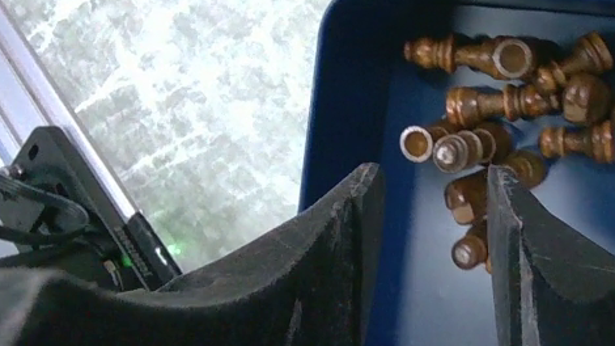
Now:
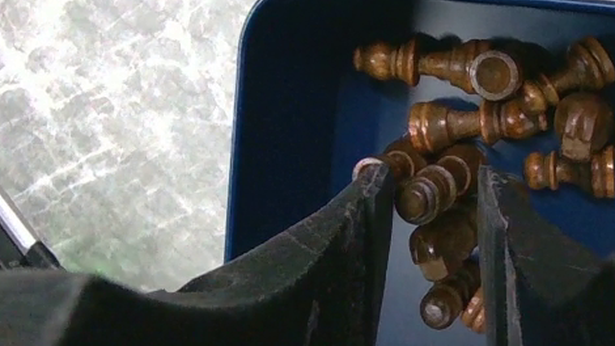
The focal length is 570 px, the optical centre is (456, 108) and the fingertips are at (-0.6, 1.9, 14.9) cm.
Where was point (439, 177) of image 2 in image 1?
[470, 139]
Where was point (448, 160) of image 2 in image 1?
[477, 132]
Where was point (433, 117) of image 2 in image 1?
[466, 98]
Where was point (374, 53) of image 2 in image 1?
[421, 45]
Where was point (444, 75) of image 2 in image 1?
[475, 64]
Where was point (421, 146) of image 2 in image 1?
[456, 121]
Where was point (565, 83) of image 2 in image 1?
[571, 67]
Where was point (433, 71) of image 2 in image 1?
[467, 61]
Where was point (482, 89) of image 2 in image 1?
[504, 71]
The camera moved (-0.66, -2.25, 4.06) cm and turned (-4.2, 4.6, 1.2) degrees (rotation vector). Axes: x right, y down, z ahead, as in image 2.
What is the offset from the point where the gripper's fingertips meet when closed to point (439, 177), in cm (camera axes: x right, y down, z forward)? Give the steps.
Same point in image 1: (470, 139)
Lens distortion: small
With the camera's turn undone = (470, 139) rotated by (4.2, -4.6, -1.2) degrees = (424, 97)
Shift in y = 97 - 177 = -80 px
Pixels from centre = 97 - 108 = -11 px
Depth = (focal length * move down - pixels from centre * move ahead) / shift = (570 * (-2.25) - (-11) * 4.06) / (-80) = (-1282.5 - (-44.66)) / (-80) = -1237.84 / (-80) = 15.5 cm
Right of the camera = (x - centre x) * depth / focal length = (439 - 456) * 15.5 / 570 = -0.5 cm
Down from the camera = (y - centre y) * depth / focal length = (177 - 108) * 15.5 / 570 = 1.9 cm
Offset = (right, down, depth) - fingertips = (-0.5, 1.9, 15.5) - (-0.6, 1.9, 14.9) = (0.1, 0.0, 0.6) cm
Would the fingertips close on that exact spot? yes
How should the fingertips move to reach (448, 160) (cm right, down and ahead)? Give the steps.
Same point in image 1: (477, 132)
Lens distortion: small
With the camera's turn undone = (477, 132) rotated by (4.2, -4.6, -1.2) degrees = (431, 90)
Shift in y = 90 - 160 = -70 px
Pixels from centre = 90 - 108 = -18 px
Depth = (focal length * move down - pixels from centre * move ahead) / shift = (570 * (-2.25) - (-18) * 4.06) / (-70) = (-1282.5 - (-73.08)) / (-70) = -1209.42 / (-70) = 17.3 cm
Right of the camera = (x - centre x) * depth / focal length = (448 - 456) * 17.3 / 570 = -0.2 cm
Down from the camera = (y - centre y) * depth / focal length = (160 - 108) * 17.3 / 570 = 1.6 cm
Offset = (right, down, depth) - fingertips = (-0.2, 1.6, 17.3) - (-0.6, 1.9, 14.9) = (0.4, -0.3, 2.4) cm
Would the fingertips close on that exact spot? no
